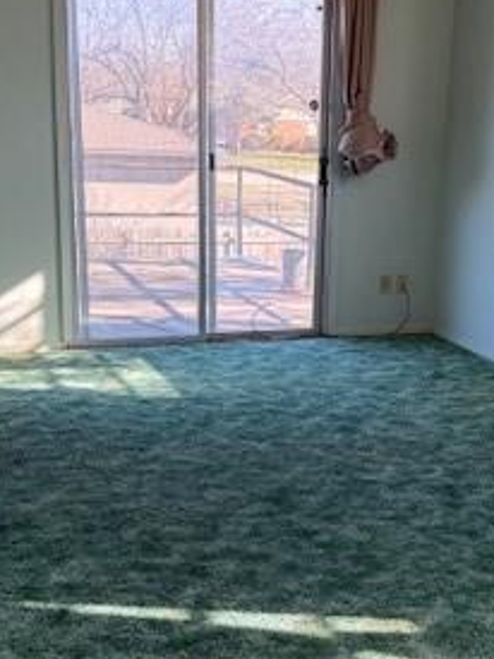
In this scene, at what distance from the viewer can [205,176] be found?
5975 millimetres

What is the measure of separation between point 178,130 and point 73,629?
3.68m

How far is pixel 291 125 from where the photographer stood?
6.09 metres

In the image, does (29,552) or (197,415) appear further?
(197,415)

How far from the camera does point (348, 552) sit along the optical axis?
10.5ft

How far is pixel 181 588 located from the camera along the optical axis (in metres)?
2.96

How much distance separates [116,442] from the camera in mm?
4295

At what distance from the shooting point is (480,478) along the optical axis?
390 cm

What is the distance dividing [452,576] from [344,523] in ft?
1.66

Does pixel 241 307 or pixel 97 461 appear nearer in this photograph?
pixel 97 461

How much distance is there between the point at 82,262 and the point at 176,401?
1332 mm

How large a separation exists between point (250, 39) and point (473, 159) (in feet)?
4.72

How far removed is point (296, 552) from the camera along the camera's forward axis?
321 cm

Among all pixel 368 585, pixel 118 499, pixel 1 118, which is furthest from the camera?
pixel 1 118

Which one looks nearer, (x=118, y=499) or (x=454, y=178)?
(x=118, y=499)

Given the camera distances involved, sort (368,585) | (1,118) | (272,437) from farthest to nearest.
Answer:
(1,118) > (272,437) > (368,585)

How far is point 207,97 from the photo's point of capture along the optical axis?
19.3 feet

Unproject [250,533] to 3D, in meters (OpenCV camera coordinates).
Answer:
(0.01, 0.67, 3.37)

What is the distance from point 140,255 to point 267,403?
1.54m

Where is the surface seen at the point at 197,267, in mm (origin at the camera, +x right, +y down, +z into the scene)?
(-277, -356, 6112)

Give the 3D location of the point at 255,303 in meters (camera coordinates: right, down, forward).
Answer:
(0.06, -0.16, 6.36)

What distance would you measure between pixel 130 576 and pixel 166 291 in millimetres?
3215

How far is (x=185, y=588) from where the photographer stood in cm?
297
